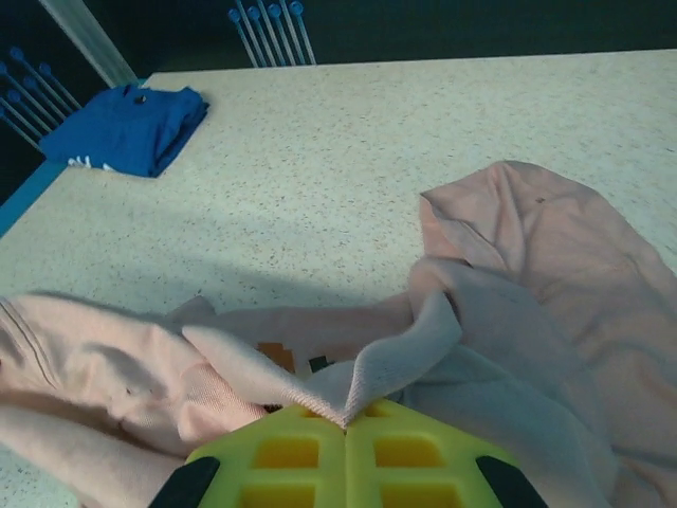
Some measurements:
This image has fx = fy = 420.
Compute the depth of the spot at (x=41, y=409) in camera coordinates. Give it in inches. Close to 8.1 inches.
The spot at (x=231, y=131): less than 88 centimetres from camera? yes
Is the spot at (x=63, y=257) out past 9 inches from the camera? yes
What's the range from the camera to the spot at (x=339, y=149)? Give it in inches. Depth: 19.9 inches.
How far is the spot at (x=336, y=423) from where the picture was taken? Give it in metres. 0.073 metres.
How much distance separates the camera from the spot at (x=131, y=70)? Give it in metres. Roughly 0.803 metres from the viewpoint.
